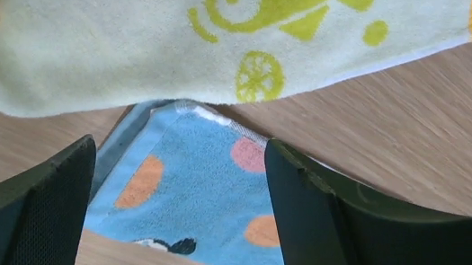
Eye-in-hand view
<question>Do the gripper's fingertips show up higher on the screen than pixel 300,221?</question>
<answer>yes</answer>
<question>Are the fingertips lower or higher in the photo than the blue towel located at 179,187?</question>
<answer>higher</answer>
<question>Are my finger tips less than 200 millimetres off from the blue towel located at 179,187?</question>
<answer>yes</answer>
